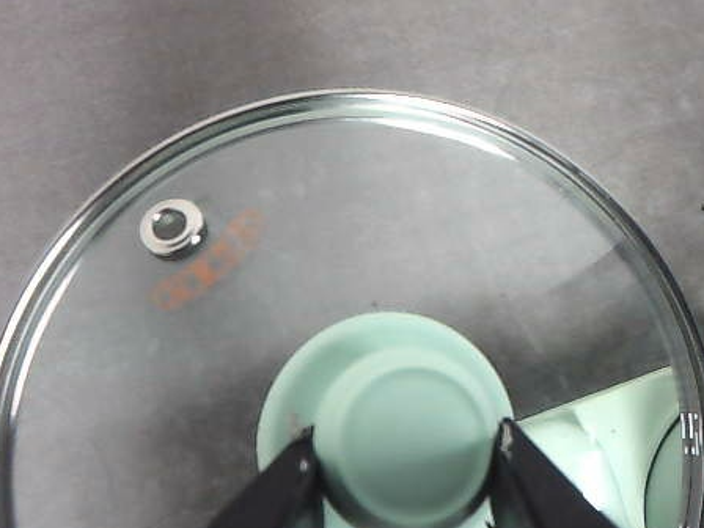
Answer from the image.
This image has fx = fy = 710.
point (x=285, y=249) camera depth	410 millimetres.
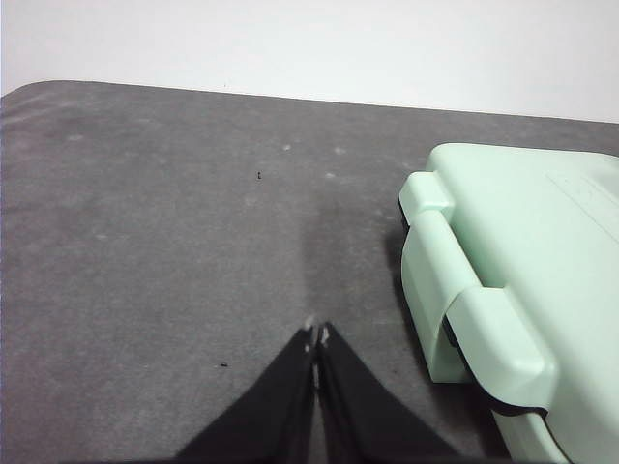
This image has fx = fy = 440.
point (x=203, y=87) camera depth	663 millimetres.
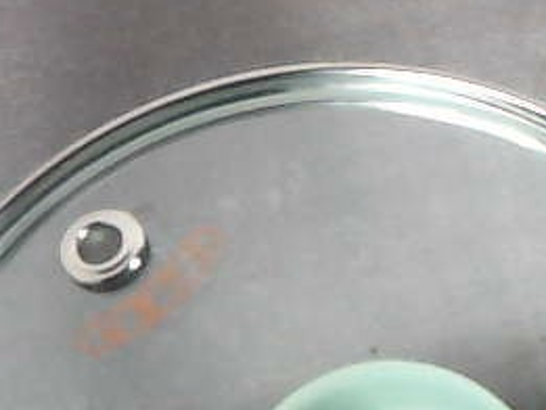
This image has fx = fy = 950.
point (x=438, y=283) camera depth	407 millimetres.
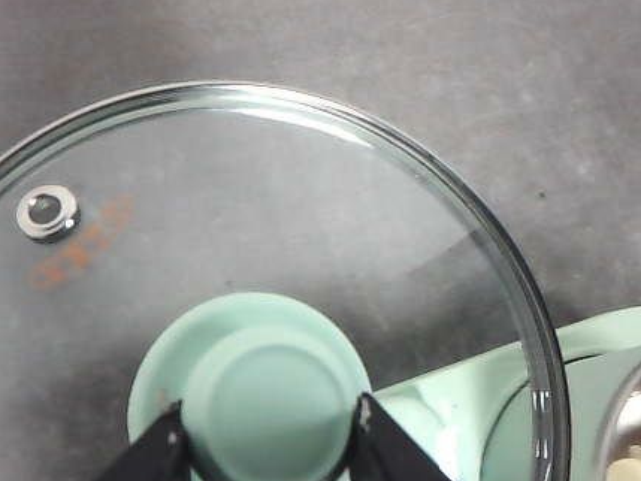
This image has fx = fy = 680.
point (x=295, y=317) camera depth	125 millimetres.
